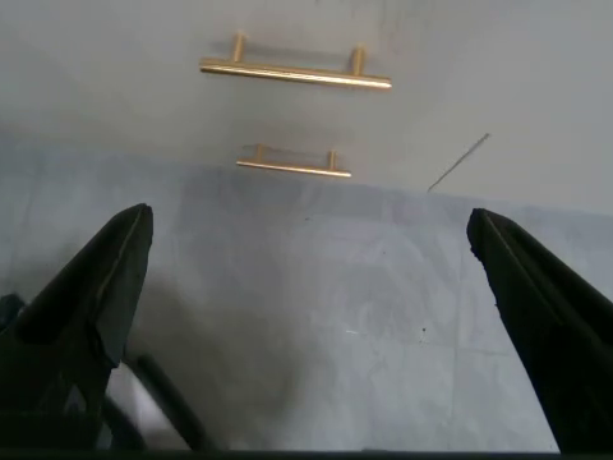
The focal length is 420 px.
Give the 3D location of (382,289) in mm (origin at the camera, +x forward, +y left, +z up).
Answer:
(732, -129, -102)

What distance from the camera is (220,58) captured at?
0.359 metres

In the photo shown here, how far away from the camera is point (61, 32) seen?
1.117ft

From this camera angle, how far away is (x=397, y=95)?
384 mm

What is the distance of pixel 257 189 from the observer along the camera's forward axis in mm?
738

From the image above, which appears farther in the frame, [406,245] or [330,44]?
[406,245]

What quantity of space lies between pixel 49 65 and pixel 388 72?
0.323m

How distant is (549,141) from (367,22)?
24.7cm

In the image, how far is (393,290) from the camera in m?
0.732

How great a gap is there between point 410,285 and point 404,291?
1.6 centimetres

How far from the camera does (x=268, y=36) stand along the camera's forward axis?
12.68 inches

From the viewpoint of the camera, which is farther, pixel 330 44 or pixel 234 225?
pixel 234 225

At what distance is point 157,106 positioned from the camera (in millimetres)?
457

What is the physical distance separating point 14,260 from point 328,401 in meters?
0.590

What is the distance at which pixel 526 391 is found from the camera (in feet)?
2.387

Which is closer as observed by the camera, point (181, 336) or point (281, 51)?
point (281, 51)

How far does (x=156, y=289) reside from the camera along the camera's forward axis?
2.301 ft

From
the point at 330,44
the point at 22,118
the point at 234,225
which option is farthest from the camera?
the point at 234,225

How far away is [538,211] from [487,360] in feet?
0.907

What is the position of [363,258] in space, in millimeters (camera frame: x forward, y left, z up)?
(734, -97, -49)

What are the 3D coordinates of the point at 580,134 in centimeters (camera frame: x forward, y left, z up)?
(41.0, -25.8, 9.0)

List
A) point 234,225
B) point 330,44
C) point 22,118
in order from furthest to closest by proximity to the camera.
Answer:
point 234,225 → point 22,118 → point 330,44

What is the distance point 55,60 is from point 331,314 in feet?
1.761
